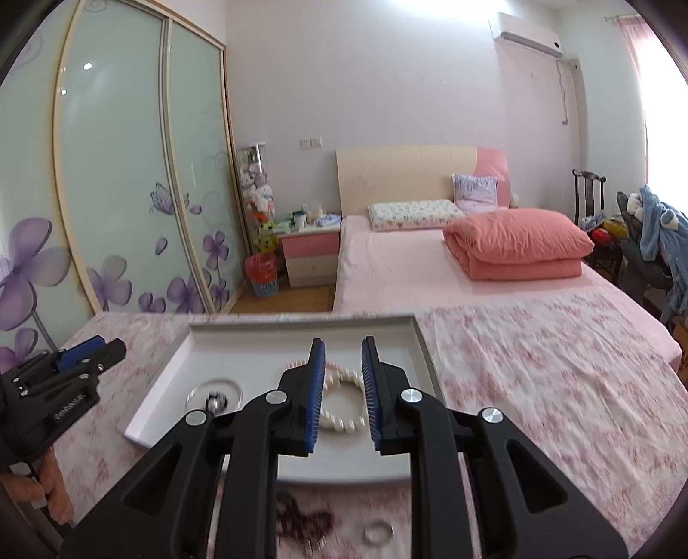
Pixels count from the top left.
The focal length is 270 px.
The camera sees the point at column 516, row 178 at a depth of 195.5 cm.
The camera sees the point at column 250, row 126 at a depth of 188.9 cm.
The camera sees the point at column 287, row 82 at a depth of 172.2 cm.
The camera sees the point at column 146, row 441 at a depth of 19.0 cm.
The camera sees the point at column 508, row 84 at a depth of 156.6 cm.
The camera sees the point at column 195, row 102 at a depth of 134.2 cm.
